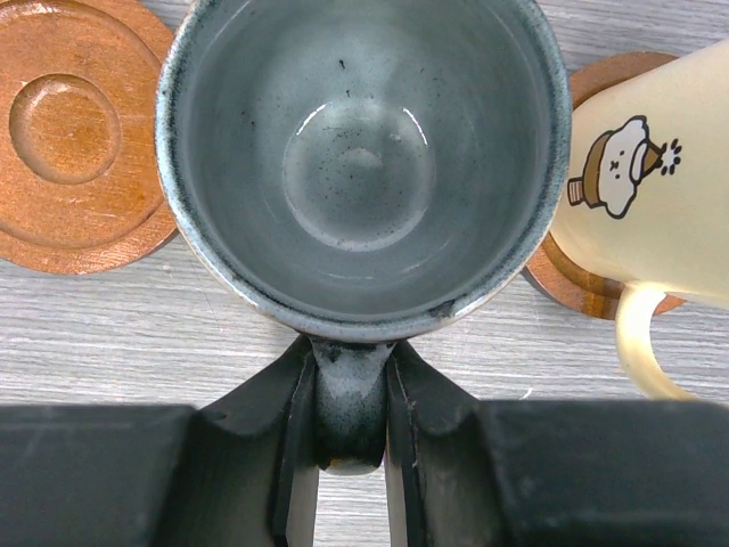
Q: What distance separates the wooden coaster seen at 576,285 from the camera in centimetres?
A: 18.9 centimetres
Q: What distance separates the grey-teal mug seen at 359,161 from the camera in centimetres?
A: 13.0 centimetres
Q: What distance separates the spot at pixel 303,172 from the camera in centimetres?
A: 12.9 centimetres
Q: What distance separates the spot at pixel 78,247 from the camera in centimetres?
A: 17.2 centimetres
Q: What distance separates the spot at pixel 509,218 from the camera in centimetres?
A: 9.9 centimetres
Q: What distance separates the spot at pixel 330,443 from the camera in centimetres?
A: 10.4 centimetres
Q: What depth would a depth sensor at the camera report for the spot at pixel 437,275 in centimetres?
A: 11.2 centimetres
